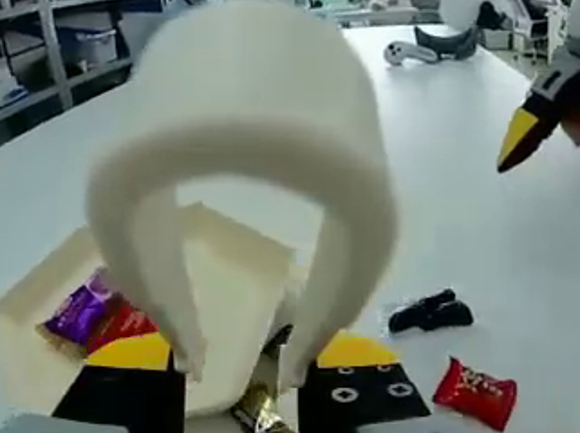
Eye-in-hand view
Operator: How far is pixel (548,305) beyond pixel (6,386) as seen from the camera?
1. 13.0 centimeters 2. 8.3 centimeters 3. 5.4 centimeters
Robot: 3.
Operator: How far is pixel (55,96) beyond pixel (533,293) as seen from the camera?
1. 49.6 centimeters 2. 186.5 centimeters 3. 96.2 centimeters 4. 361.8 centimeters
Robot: 2.
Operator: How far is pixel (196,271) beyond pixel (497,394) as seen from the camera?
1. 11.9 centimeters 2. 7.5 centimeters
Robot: 1.
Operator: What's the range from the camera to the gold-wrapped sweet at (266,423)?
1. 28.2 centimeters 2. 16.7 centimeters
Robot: 2.
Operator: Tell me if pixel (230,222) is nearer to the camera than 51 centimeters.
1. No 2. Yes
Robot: 2.
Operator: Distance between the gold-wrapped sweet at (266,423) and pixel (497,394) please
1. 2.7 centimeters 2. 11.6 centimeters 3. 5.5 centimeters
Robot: 2.
